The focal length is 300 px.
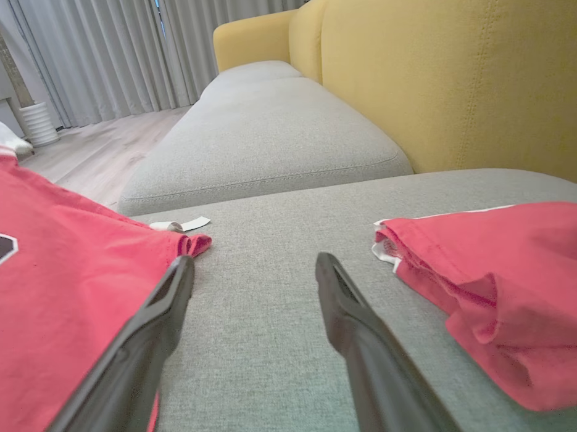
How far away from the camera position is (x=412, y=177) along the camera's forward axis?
403 millimetres

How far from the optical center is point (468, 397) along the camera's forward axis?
0.147 m

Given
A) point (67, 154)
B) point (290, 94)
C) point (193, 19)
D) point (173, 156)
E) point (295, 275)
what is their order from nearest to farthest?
point (295, 275) < point (173, 156) < point (290, 94) < point (67, 154) < point (193, 19)

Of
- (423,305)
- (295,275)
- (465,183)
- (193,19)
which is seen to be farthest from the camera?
(193,19)

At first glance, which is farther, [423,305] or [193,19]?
[193,19]

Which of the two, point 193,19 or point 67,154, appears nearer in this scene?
point 67,154

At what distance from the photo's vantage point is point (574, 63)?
0.429m

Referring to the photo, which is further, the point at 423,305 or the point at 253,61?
the point at 253,61

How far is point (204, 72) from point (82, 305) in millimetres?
3534

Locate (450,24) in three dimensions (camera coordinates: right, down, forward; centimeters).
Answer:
(22.6, -26.7, 46.6)

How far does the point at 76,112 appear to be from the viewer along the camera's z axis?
3240 millimetres

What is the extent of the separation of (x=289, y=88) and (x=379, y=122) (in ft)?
1.550

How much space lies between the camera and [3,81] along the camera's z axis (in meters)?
2.477

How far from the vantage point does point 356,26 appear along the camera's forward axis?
879 millimetres

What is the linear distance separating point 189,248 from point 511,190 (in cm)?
33.2

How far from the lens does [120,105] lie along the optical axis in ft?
10.785

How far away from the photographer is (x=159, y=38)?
10.047ft

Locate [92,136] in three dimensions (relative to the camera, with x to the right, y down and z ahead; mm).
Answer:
(-1841, -757, 2700)

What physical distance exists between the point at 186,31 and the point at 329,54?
2501 millimetres

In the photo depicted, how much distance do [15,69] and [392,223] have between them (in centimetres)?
356.9

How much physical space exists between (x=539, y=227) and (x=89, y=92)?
403.3cm

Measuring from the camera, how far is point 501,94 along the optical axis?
0.452 m

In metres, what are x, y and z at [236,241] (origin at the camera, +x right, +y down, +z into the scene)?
(-0.047, 0.024, 0.273)
